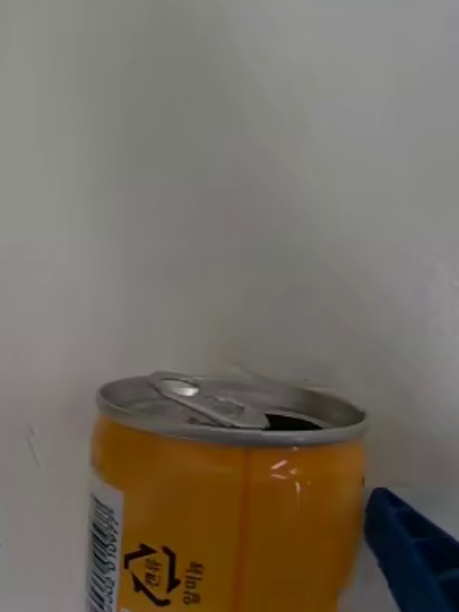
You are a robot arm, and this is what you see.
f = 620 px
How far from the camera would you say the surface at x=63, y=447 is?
153 millimetres
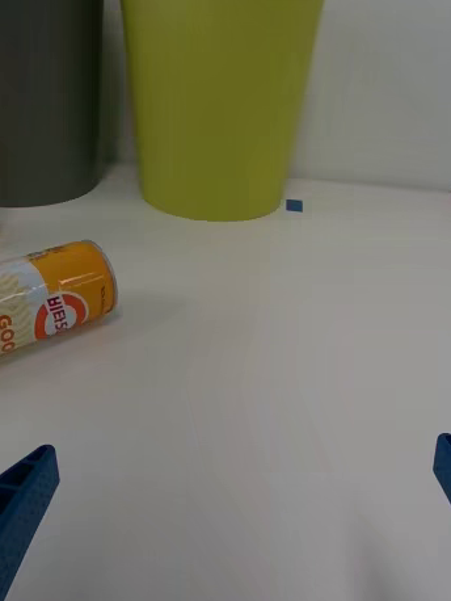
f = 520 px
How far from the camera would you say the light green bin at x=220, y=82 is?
448 millimetres
